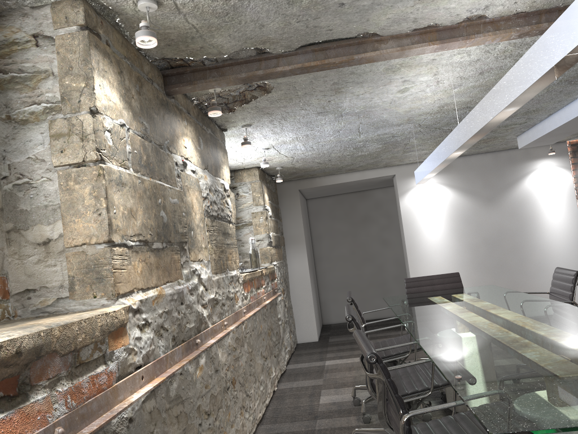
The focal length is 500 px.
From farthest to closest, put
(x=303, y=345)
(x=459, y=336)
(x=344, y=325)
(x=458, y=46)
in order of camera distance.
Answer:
(x=344, y=325) → (x=303, y=345) → (x=458, y=46) → (x=459, y=336)

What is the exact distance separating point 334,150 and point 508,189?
2.74 metres

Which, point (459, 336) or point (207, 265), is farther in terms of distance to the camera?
point (207, 265)

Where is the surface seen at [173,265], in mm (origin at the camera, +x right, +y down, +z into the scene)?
(-521, 220, 2258)

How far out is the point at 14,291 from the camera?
1675 millimetres

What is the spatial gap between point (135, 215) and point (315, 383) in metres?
3.08

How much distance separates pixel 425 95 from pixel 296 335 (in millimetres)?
4015

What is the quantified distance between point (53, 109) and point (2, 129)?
7.3 inches

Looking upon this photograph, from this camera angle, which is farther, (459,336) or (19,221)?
(459,336)

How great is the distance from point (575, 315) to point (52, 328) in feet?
7.54

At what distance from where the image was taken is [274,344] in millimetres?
4714

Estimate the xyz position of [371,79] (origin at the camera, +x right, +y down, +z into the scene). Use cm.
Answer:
(50, -83, 302)

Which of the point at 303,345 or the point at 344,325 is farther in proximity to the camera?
the point at 344,325

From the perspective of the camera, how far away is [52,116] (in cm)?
173

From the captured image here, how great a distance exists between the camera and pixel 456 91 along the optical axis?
3508mm

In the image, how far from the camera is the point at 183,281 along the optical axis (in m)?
2.37

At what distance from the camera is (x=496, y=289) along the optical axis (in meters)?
3.84

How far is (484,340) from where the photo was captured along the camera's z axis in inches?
83.2

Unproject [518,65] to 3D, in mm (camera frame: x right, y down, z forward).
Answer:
(803, -530, 1751)

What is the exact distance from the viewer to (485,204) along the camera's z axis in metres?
6.43

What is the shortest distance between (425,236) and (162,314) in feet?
16.4

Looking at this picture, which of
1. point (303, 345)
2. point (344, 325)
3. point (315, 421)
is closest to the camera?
point (315, 421)

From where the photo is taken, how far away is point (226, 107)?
3.23m
